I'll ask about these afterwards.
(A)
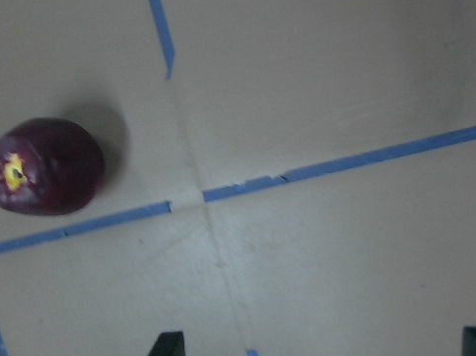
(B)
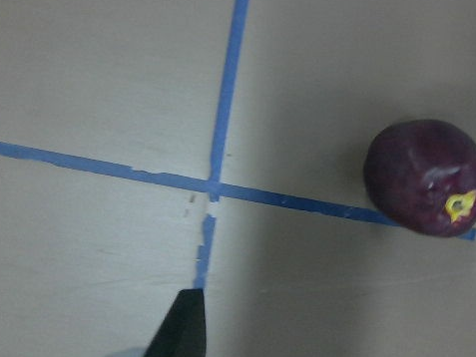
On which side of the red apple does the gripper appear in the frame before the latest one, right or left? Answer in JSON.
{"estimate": "right"}

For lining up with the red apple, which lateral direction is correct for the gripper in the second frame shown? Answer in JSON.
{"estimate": "right"}

